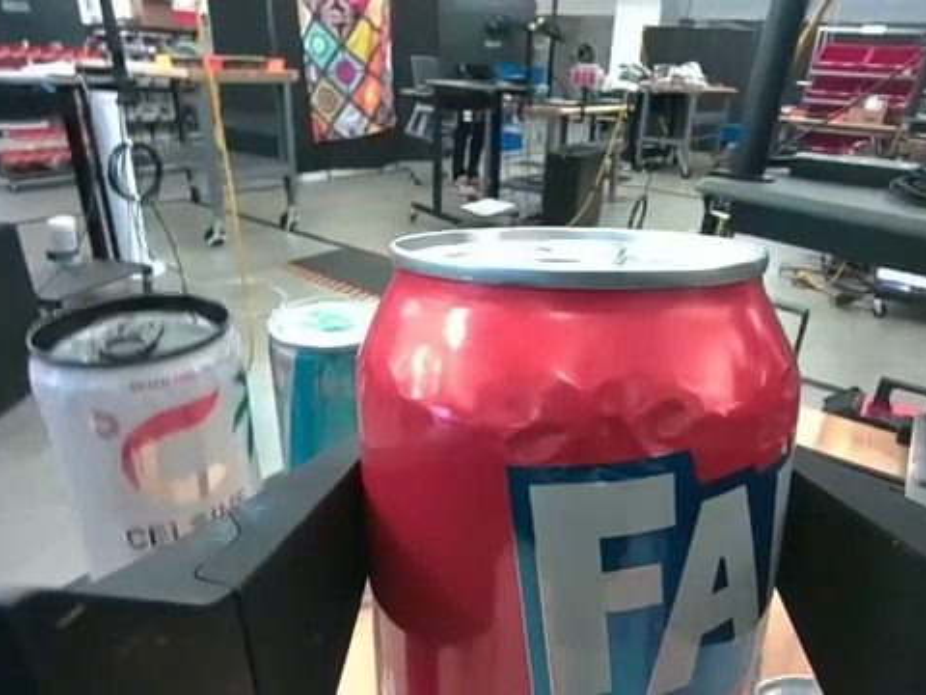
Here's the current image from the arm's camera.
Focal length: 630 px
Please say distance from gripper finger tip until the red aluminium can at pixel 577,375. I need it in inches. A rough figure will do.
approximately 2 in

